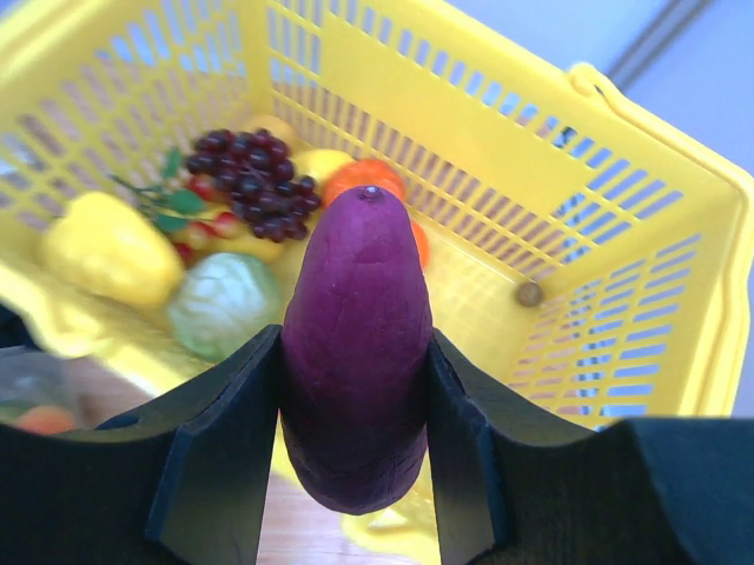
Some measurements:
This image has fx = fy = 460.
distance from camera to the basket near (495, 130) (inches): 14.8
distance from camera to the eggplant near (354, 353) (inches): 4.4
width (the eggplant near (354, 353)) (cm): 3.9
